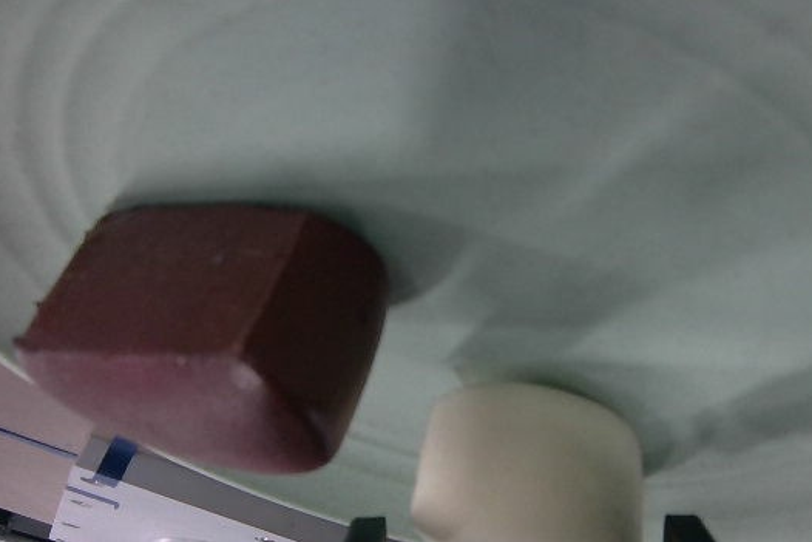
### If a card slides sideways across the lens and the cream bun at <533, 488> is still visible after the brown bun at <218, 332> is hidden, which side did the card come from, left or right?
Left.

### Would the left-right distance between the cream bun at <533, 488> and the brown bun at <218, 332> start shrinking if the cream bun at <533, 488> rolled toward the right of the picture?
No.

